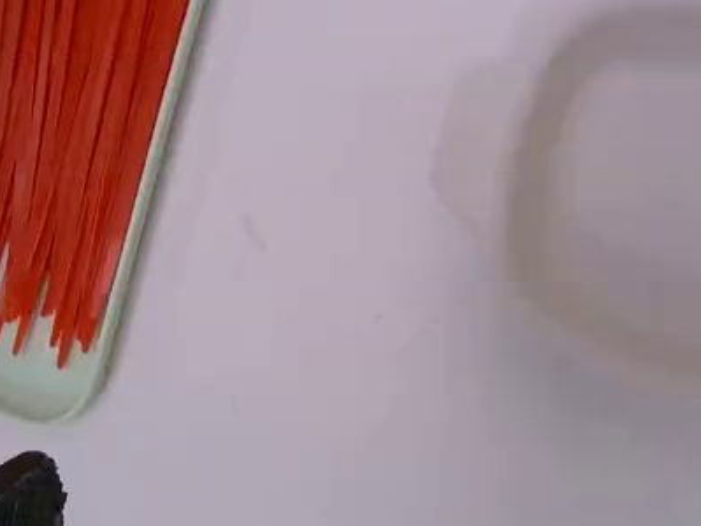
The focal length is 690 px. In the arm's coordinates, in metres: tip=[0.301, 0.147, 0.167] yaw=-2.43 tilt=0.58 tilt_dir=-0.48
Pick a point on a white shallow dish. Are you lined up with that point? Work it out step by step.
White shallow dish: pixel (28, 387)
Spot straight below the gripper: (506, 355)
Offset right in the picture ≈ -0.236 m
Offset up in the picture ≈ -0.020 m
Picture right, in the arm's axes = (cos(yaw), sin(yaw)) = (cos(-2.43), sin(-2.43)) = (-0.757, -0.653)
Picture up, in the arm's axes = (-sin(yaw), cos(yaw)) = (0.653, -0.757)
Move = offset right × picture right + offset up × picture up = -0.236 × (-0.757, -0.653) + (-0.020) × (0.653, -0.757) = (0.166, 0.169) m
Goal = tip + move = (0.301, 0.147) + (0.166, 0.169) = (0.467, 0.316) m
Length of the move = √(0.166² + 0.169²) = 0.237 m
Lined up (within 0.02 m)? 0.237 ≥ 0.02, so no
